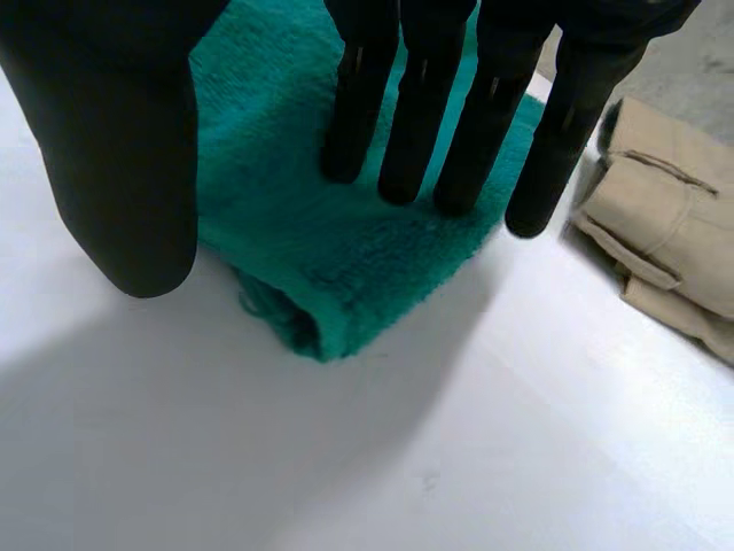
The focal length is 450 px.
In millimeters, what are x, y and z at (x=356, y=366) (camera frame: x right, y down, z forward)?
(-2, 26, 122)

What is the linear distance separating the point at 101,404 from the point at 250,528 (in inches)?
1.61

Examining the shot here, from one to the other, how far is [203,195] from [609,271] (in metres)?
0.193

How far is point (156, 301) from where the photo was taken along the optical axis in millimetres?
110

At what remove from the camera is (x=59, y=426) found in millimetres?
90

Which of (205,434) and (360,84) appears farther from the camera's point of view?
(360,84)

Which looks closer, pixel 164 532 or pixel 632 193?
pixel 164 532

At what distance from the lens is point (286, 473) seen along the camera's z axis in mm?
102

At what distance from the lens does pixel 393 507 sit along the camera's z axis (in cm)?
10.8

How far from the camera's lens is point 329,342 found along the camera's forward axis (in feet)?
0.390

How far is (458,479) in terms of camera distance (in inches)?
4.63

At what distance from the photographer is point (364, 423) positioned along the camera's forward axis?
0.115 metres

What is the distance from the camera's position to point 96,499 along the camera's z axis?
8.7 cm

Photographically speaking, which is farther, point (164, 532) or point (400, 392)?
point (400, 392)

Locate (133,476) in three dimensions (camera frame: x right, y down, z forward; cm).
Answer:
(-4.6, 4.2, 9.1)

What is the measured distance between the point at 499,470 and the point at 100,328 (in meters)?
0.108

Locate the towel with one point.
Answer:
(333, 264)

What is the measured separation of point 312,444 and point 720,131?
61.3 cm
